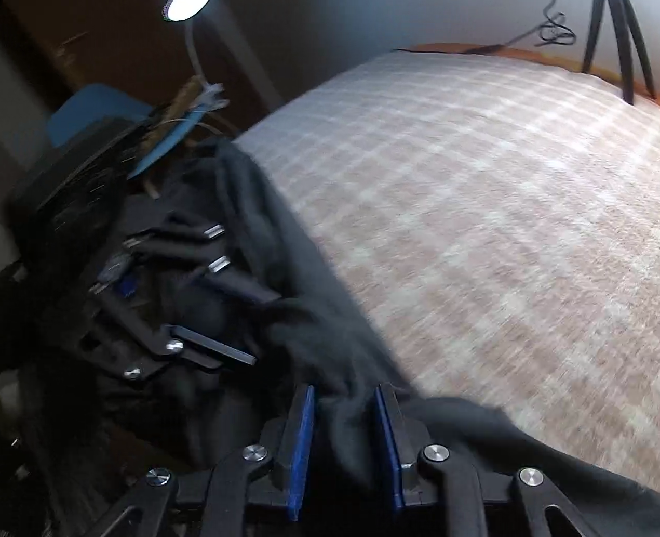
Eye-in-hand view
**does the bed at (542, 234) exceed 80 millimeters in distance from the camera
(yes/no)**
yes

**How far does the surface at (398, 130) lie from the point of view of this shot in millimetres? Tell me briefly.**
About 269 millimeters from the camera.

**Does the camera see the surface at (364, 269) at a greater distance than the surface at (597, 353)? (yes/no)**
yes

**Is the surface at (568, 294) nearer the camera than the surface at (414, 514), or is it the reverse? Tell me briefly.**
The nearer one is the surface at (414, 514).

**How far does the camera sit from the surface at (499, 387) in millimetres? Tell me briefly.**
I'd say 117 millimeters.

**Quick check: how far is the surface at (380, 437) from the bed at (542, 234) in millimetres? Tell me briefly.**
Approximately 142 millimeters.

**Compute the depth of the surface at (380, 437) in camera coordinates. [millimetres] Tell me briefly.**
About 85 millimeters.

